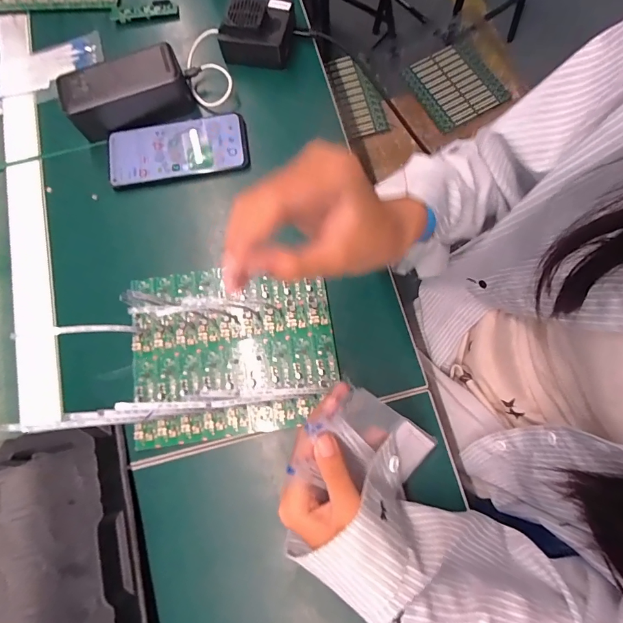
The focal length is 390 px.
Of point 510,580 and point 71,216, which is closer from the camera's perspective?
point 510,580

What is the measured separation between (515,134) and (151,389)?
380 mm

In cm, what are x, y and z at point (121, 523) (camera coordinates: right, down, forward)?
(-16.5, 18.4, 33.4)

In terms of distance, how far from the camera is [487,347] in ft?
1.546

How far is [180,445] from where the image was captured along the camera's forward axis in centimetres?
36.0

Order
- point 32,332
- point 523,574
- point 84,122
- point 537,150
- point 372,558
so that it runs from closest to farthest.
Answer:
point 372,558 < point 537,150 < point 523,574 < point 32,332 < point 84,122

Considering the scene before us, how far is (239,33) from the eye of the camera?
426 millimetres

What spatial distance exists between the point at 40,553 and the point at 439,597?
1.094 feet

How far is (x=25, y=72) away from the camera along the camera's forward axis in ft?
1.555

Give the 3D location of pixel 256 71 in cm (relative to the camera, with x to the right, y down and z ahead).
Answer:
(-6.6, -28.9, 46.5)

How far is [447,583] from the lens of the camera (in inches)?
11.05

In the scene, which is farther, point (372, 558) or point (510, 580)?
point (510, 580)

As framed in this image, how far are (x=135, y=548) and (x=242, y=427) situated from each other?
0.134 meters

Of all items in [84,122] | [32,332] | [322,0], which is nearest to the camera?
[32,332]

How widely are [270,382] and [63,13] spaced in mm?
544

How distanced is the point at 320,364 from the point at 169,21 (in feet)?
1.555

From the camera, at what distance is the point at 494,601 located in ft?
0.901

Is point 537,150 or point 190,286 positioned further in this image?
point 190,286

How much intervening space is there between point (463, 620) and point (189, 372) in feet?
0.955

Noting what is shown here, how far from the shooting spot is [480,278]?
0.448 m

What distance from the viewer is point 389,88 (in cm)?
89.6

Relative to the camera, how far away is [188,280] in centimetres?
39.8

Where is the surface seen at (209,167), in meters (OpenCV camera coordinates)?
(-0.113, -0.159, 0.427)
